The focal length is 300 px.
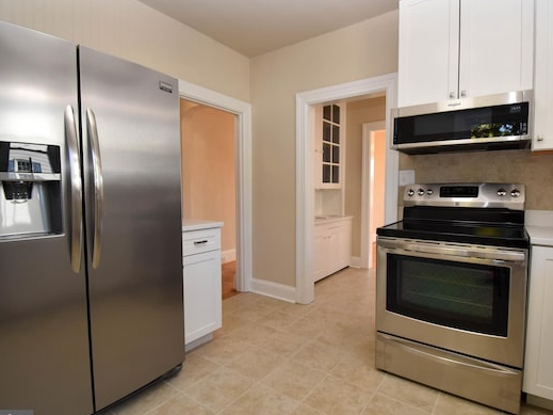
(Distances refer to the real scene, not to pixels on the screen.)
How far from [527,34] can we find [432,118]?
0.63m

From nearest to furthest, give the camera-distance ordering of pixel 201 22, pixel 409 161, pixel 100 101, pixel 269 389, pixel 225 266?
pixel 100 101, pixel 269 389, pixel 409 161, pixel 201 22, pixel 225 266

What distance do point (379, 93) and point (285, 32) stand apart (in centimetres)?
108

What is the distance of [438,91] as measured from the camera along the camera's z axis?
1.84 meters

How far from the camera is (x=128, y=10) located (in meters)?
2.39

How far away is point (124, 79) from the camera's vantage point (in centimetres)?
159

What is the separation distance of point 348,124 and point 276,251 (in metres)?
2.34

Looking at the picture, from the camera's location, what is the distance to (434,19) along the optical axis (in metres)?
1.83

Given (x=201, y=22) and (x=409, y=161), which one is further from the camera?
(x=201, y=22)

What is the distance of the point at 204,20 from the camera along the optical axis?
8.85 feet

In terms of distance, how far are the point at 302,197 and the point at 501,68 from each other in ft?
6.23

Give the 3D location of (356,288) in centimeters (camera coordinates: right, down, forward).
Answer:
(96, 96, 353)

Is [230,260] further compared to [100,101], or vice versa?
[230,260]

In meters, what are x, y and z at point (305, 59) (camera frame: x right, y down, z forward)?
(0.30, -1.48, 3.00)

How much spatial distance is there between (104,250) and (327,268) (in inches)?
113

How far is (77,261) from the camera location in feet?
4.70

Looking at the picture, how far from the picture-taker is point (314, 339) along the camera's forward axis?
7.78 ft

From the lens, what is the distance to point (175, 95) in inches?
72.2

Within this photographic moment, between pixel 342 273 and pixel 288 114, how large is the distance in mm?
2280

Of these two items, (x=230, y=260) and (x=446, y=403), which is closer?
(x=446, y=403)

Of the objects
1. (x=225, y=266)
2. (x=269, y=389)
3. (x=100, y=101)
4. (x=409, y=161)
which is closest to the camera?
(x=100, y=101)

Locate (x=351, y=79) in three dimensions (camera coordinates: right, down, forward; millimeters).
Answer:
(686, -1162, 2695)

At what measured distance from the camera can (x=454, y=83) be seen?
70.4 inches
